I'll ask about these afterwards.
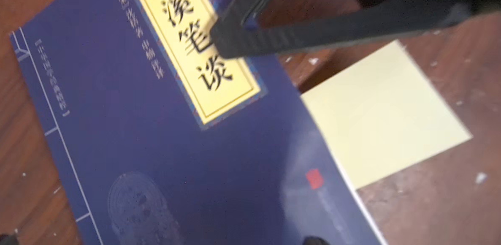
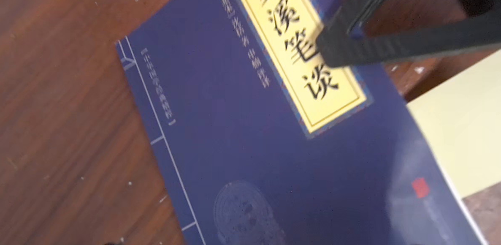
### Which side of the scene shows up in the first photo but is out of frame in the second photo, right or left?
right

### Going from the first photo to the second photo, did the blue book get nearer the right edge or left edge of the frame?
right edge

